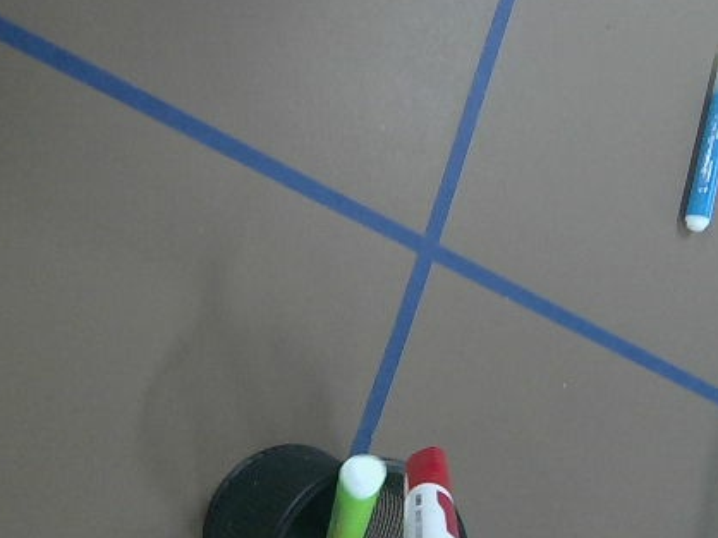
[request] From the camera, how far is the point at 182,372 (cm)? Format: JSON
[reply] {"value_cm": 40.0}
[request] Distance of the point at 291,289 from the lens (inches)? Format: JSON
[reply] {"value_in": 16.9}
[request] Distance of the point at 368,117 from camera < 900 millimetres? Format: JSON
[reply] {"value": true}
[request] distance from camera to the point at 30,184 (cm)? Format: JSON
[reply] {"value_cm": 38.2}
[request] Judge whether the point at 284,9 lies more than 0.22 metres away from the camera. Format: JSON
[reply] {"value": true}
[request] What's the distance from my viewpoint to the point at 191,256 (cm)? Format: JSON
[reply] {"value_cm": 41.0}
